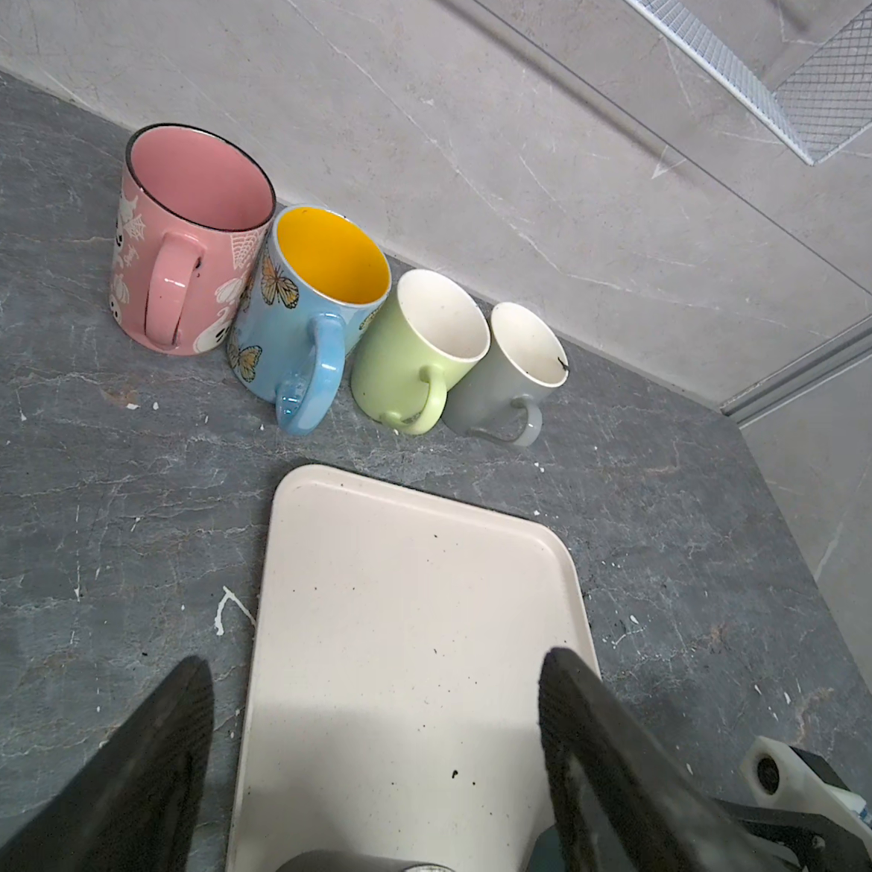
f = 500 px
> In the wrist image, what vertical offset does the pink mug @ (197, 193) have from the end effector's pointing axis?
Up by 5.4 centimeters
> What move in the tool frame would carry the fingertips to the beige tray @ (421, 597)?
Right by 3.3 centimeters / down by 18.8 centimeters / forward by 19.8 centimeters
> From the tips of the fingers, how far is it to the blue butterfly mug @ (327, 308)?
23.3 centimeters
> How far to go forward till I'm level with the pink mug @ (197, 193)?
30.1 centimeters
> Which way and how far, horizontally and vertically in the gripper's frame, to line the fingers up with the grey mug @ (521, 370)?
Right by 11.3 centimeters / down by 6.4 centimeters
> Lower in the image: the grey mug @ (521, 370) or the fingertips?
The fingertips
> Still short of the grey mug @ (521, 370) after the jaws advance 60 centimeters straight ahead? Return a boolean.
False
